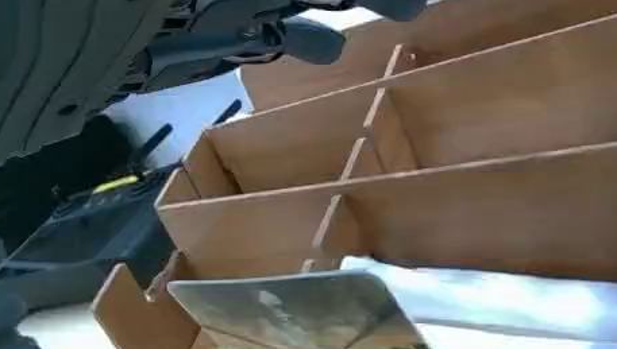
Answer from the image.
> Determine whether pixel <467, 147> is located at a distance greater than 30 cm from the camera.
No
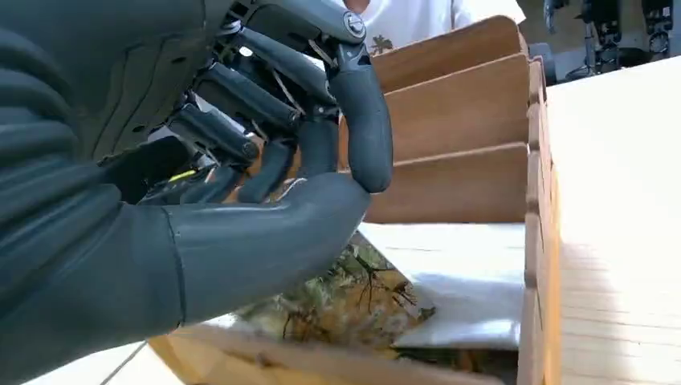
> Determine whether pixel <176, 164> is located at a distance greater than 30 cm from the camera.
Yes
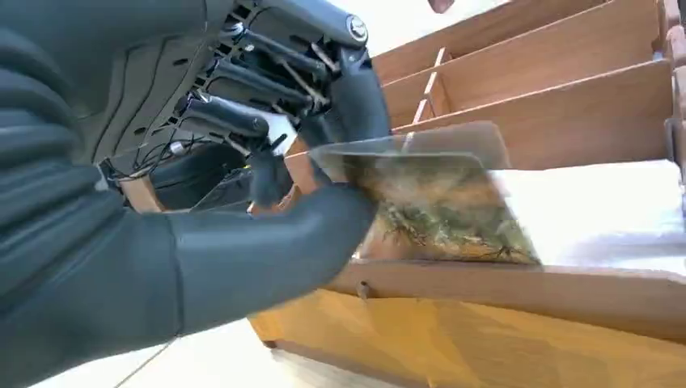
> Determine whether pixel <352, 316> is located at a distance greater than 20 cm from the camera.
No
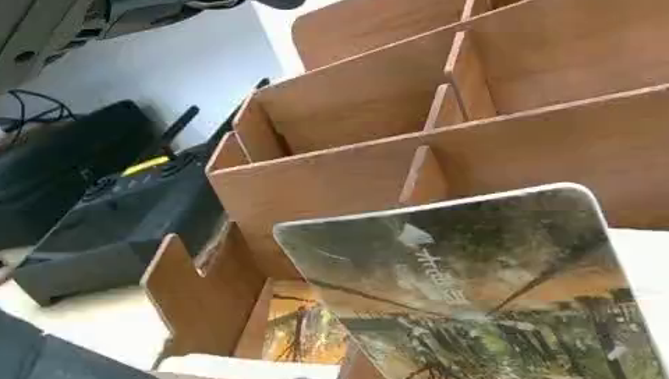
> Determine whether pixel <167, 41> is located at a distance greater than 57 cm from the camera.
Yes
